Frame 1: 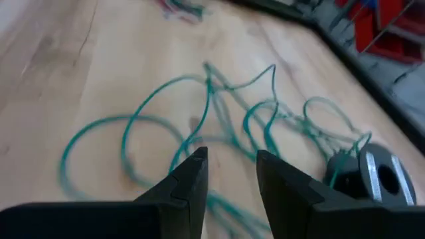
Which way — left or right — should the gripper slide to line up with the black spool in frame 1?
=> Right
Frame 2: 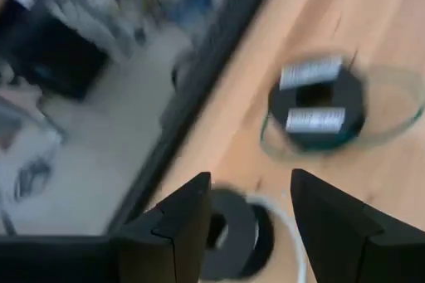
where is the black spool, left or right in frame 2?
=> Right
